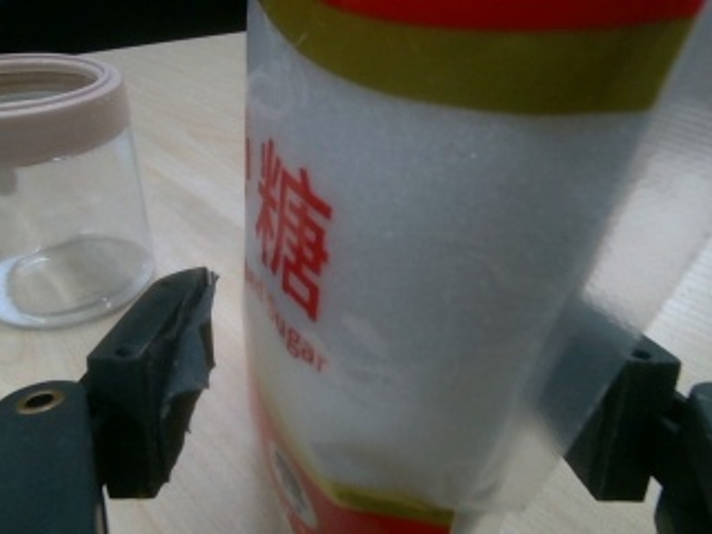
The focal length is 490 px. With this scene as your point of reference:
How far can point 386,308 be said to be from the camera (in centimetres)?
6.5

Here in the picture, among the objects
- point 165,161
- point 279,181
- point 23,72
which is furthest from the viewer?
point 165,161

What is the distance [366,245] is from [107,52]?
0.636 meters

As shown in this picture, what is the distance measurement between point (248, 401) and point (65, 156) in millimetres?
108

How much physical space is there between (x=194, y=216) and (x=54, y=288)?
0.103m

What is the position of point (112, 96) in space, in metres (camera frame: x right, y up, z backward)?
(-0.089, 0.062, -0.169)

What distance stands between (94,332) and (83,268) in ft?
0.093

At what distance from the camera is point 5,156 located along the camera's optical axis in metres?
0.147

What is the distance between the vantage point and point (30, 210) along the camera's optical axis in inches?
6.41

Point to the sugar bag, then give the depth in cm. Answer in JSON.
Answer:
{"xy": [441, 256], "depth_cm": 6.0}

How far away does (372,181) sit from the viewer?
6.0 cm

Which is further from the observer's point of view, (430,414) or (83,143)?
(83,143)

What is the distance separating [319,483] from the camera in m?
0.073

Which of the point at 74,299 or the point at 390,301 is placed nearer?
the point at 390,301

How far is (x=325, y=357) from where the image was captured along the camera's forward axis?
63 mm

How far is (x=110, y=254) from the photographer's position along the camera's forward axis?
19.3cm

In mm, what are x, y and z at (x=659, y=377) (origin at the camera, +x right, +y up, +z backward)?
(43, -16, -73)

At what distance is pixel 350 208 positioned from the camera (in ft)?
0.206
